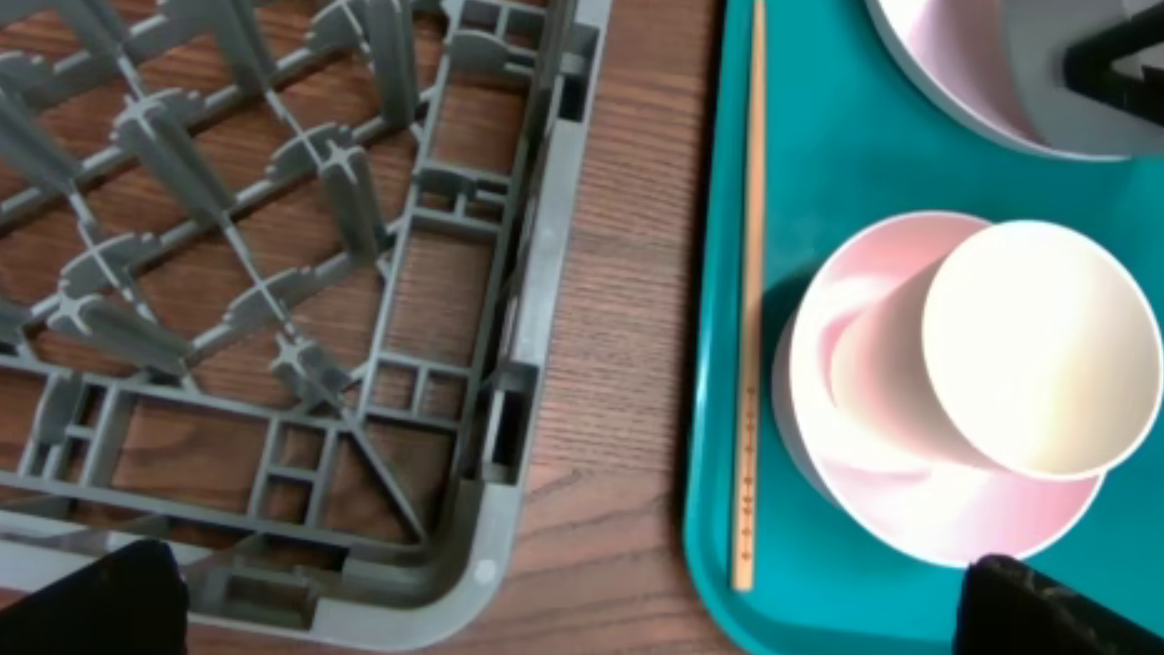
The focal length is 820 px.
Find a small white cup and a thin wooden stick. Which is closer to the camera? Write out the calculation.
Small white cup: at (997, 373), depth ~ 23.9 cm
Thin wooden stick: at (758, 51), depth ~ 33.6 cm
Comparison: 23.9 < 33.6
Closer to the camera: small white cup
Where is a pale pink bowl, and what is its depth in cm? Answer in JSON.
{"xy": [952, 513], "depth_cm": 27.5}
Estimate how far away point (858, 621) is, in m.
0.298
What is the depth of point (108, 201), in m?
0.282
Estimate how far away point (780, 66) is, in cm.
34.1
